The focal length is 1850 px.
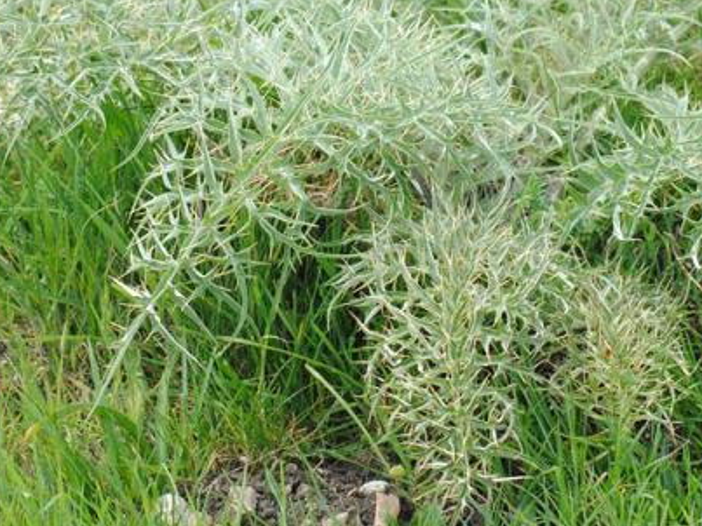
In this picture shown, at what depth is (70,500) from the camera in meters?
3.09

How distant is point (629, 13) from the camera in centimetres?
336

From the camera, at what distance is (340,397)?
3.16 metres

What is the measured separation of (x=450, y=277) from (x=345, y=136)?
0.33 meters

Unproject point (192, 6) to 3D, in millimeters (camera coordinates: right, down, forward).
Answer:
(-290, -471, 3393)

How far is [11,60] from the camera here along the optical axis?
3.28m

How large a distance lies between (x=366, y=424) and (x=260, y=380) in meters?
0.21

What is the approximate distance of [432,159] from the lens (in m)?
3.15

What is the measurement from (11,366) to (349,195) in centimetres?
70

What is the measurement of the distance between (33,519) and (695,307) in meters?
1.21

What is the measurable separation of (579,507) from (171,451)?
71 cm

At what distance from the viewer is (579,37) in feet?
11.2

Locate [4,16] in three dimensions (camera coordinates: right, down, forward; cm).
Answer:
(-62, -44, 334)

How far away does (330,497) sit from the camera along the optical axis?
3.16 metres

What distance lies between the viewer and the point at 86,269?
3.42 metres

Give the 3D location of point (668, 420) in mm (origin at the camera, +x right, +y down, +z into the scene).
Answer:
(518, 258, 3012)

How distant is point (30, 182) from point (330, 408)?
729 mm

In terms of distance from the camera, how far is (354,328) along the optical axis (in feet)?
10.8
